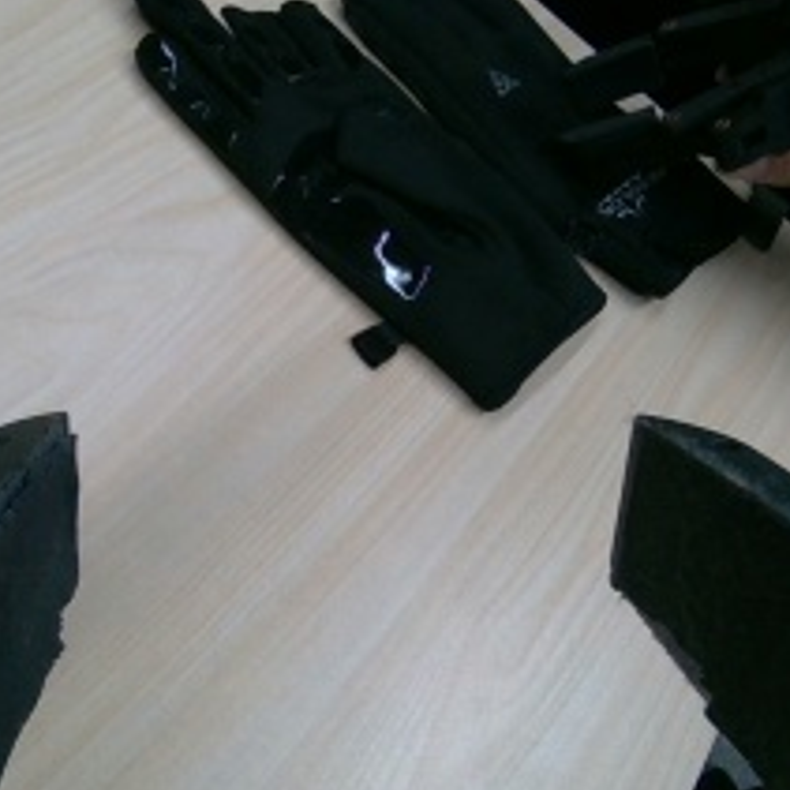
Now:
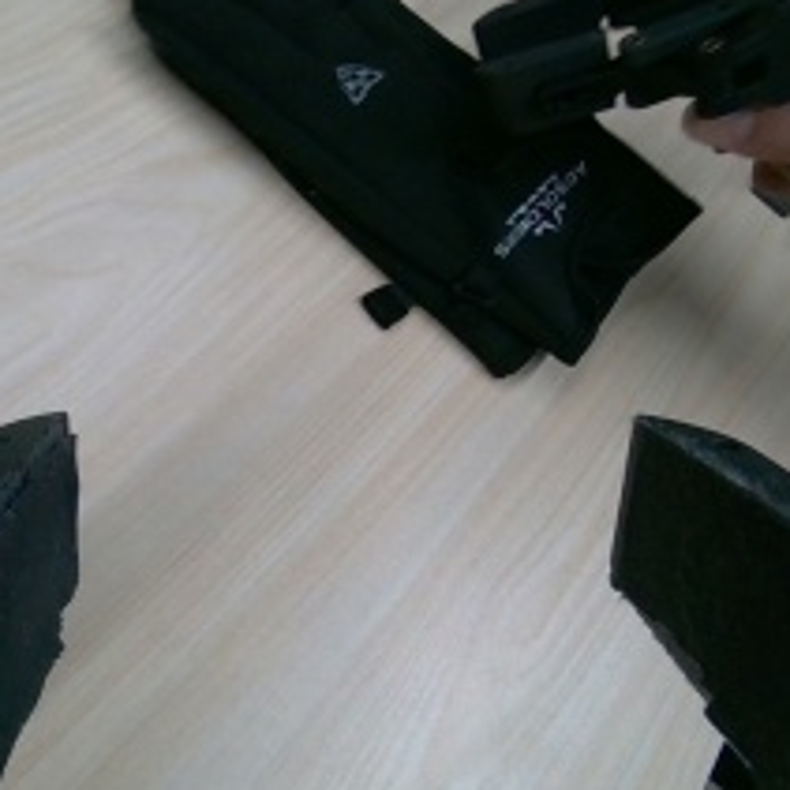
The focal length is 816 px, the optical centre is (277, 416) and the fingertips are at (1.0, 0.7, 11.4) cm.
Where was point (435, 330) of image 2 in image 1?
[422, 368]
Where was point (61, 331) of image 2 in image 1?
[63, 375]
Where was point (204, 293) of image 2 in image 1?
[199, 337]
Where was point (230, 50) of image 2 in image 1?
[226, 102]
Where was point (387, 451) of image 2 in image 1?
[376, 486]
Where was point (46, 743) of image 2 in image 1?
[49, 771]
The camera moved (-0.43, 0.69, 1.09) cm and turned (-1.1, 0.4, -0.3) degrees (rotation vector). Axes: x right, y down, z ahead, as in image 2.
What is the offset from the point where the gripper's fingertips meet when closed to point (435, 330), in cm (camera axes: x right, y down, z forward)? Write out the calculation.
In image 1: (422, 368)
Lens distortion: small
With the camera's turn undone = (422, 368) rotated by (1.1, -0.4, 0.3) degrees = (417, 353)
Shift in y = 353 - 330 = 23 px
Pixels from centre = 353 - 416 = -63 px
Depth = (focal length * move down - pixels from centre * move ahead) / shift = (816 * 0.69 - (-63) * 1.09) / 23 = (563.04 - (-68.67)) / 23 = 631.71 / 23 = 27.5 cm
Right of the camera = (x - centre x) * depth / focal length = (435 - 277) * 27.5 / 816 = 5.3 cm
Down from the camera = (y - centre y) * depth / focal length = (330 - 416) * 27.5 / 816 = -2.9 cm
Offset = (right, down, depth) - fingertips = (5.3, -2.9, 27.5) - (1.0, 0.7, 11.4) = (4.3, -3.6, 16.1) cm
Would closing now pinch that exact spot? no
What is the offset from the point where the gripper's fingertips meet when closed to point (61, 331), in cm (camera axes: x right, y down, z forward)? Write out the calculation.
In image 1: (63, 375)
Lens distortion: small
With the camera's turn undone = (63, 375) rotated by (1.1, -0.4, 0.3) degrees = (57, 358)
Shift in y = 358 - 331 = 27 px
Pixels from centre = 358 - 416 = -58 px
Depth = (focal length * move down - pixels from centre * move ahead) / shift = (816 * 0.69 - (-58) * 1.09) / 27 = (563.04 - (-63.22)) / 27 = 626.26 / 27 = 23.2 cm
Right of the camera = (x - centre x) * depth / focal length = (61 - 277) * 23.2 / 816 = -6.1 cm
Down from the camera = (y - centre y) * depth / focal length = (331 - 416) * 23.2 / 816 = -2.4 cm
Offset = (right, down, depth) - fingertips = (-6.1, -2.4, 23.2) - (1.0, 0.7, 11.4) = (-7.1, -3.1, 11.8) cm
Would closing now pinch that exact spot? no
